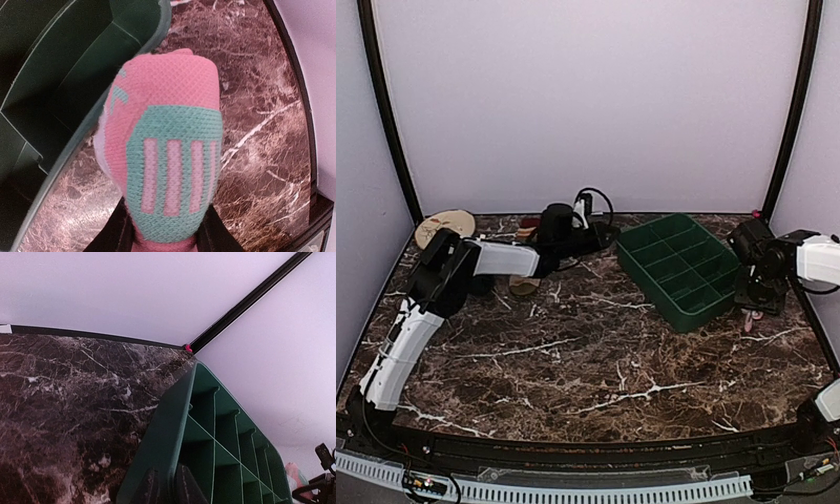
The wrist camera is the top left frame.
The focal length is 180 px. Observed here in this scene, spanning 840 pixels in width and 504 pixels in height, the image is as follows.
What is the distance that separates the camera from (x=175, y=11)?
15.5 centimetres

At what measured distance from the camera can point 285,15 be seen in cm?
19.3

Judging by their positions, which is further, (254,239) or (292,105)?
(254,239)

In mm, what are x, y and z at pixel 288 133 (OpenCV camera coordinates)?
(155, 9, 184)

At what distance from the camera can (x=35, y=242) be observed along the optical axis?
171mm

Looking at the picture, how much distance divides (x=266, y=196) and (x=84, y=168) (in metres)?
0.22

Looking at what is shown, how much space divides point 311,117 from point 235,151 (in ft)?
0.55

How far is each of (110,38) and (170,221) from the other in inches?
6.48

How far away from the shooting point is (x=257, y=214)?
19.5 cm

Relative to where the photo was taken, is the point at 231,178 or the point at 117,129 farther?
the point at 231,178

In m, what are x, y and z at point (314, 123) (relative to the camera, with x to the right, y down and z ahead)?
(0.245, -0.006, 0.220)

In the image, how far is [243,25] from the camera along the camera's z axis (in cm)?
16.3

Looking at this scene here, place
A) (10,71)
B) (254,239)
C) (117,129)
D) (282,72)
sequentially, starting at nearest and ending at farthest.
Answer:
(117,129)
(10,71)
(282,72)
(254,239)

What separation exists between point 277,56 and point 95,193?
0.26 meters

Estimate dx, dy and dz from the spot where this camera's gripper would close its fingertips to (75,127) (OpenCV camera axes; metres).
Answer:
(-0.087, -0.029, 0.081)

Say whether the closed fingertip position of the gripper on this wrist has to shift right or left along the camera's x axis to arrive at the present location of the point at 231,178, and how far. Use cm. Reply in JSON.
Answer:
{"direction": "right", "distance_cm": 7.4}

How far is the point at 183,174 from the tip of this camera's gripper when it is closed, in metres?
0.03

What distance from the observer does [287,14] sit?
18.9cm

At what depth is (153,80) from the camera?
0.06m

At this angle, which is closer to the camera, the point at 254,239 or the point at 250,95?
the point at 250,95

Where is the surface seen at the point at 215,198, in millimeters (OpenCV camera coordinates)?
(59, 80, 184)

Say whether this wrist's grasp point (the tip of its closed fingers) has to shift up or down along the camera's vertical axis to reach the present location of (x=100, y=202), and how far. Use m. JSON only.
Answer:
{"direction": "down", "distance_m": 0.051}

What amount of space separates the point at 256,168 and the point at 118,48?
19.5 cm

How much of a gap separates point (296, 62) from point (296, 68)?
17 mm

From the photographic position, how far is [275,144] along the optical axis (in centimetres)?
18.4

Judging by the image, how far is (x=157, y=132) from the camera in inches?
2.13

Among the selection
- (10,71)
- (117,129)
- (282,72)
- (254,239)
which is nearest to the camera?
(117,129)
